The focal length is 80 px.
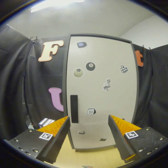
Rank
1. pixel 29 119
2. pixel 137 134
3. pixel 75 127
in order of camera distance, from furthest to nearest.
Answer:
1. pixel 29 119
2. pixel 75 127
3. pixel 137 134

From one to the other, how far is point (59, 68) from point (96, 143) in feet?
2.648

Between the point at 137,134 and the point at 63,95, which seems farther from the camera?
the point at 63,95

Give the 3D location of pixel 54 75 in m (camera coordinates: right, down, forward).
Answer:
(-0.305, -0.101, 0.734)

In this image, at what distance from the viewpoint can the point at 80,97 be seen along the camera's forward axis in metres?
0.319

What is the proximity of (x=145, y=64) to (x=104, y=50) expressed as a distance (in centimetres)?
92.7

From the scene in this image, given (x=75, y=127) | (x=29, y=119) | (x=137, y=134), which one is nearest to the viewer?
(x=137, y=134)

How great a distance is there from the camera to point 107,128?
0.320m

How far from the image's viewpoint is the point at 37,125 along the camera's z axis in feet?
2.180

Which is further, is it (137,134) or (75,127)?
(75,127)

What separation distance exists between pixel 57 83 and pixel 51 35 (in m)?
1.761

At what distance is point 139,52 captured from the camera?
811mm

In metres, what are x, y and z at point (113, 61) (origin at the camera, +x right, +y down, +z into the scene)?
(0.139, -0.121, 0.327)

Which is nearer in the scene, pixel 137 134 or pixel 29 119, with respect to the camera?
pixel 137 134

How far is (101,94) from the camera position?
320 mm

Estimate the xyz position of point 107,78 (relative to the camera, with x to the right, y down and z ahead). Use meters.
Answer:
(0.102, -0.028, 0.322)

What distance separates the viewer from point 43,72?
2.401 ft

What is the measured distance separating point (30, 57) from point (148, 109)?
5.948 ft

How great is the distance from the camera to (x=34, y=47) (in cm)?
73.5

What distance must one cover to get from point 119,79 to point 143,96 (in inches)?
32.44

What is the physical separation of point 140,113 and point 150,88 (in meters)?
0.458

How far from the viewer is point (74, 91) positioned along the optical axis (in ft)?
1.051

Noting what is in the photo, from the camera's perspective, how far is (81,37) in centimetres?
33.2
